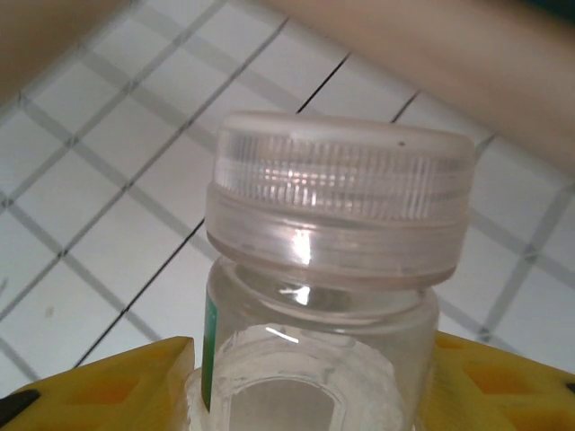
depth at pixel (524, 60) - 0.357 m
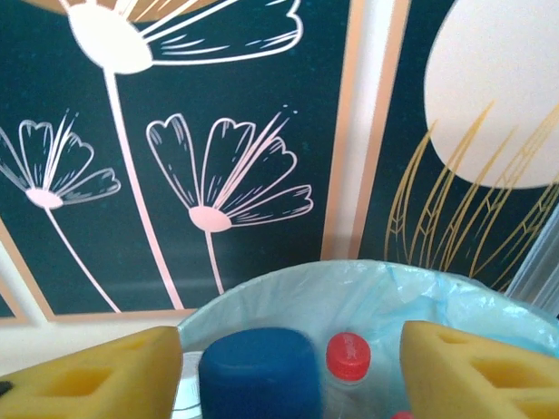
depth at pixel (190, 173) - 0.321 m
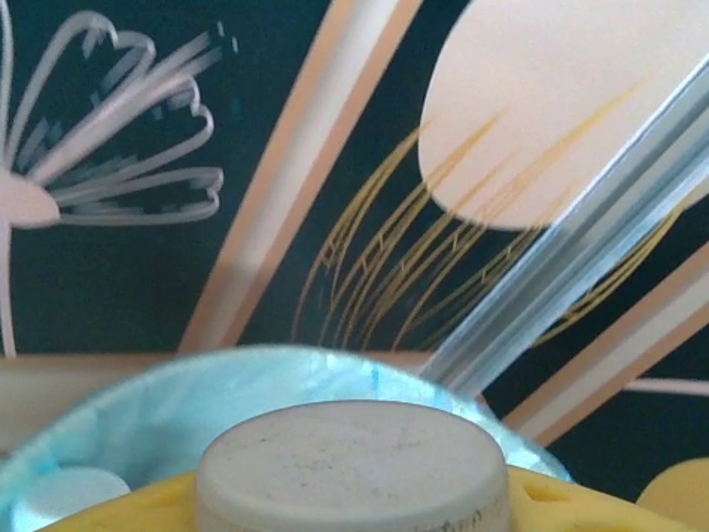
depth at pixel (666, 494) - 0.418 m
